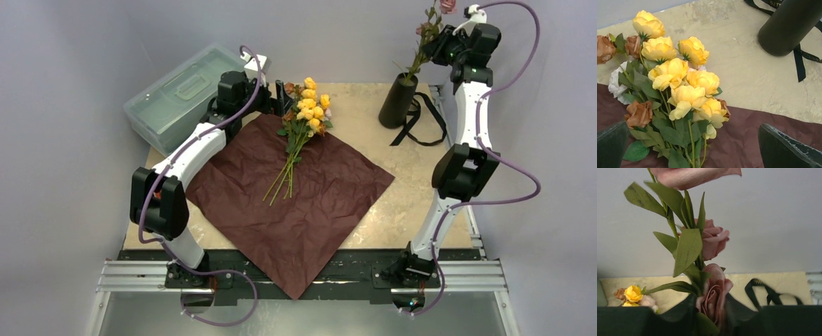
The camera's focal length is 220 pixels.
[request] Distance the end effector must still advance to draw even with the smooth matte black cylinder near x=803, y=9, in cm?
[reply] Around 34 centimeters.
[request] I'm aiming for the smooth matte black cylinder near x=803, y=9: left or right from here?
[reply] Right.
